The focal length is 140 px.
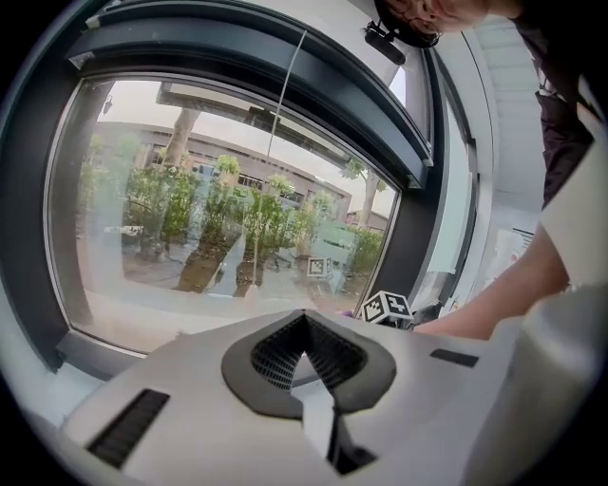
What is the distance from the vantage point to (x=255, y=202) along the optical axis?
236 mm

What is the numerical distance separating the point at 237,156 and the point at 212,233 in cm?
13.5

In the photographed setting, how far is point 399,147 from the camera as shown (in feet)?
0.74

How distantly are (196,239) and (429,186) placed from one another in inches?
21.54

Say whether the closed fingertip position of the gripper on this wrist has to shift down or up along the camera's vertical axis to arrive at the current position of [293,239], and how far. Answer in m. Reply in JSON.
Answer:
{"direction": "up", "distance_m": 0.056}

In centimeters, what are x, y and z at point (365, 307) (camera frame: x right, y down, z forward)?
(13.9, 14.8, 29.0)

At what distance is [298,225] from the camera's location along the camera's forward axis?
281mm

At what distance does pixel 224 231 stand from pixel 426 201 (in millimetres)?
478

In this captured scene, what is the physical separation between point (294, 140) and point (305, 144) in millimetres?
24

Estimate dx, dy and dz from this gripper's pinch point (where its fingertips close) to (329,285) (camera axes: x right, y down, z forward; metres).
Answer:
(0.059, 0.061, 0.249)

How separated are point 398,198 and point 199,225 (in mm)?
500

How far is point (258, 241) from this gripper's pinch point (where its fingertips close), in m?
0.18

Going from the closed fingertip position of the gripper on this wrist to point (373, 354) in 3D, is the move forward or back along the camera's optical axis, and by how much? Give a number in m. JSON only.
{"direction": "back", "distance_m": 0.060}

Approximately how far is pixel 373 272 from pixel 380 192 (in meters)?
0.24

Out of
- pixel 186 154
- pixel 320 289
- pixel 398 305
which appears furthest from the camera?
pixel 320 289

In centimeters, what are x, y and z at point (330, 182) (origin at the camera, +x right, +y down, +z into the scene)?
(5.6, -12.2, 28.5)

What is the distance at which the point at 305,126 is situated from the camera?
0.22 meters

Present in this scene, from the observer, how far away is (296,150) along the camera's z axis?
0.24m

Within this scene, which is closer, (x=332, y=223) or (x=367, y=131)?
(x=367, y=131)

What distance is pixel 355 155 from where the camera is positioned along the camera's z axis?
0.28 meters

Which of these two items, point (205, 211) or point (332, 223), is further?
point (332, 223)

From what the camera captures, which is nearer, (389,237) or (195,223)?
(195,223)

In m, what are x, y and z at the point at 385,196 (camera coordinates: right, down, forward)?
(0.229, -0.126, 0.360)

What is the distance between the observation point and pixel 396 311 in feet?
0.76

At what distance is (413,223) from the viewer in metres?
0.34

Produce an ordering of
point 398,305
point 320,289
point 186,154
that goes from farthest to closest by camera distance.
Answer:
point 320,289, point 398,305, point 186,154

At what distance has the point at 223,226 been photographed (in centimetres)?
22.4
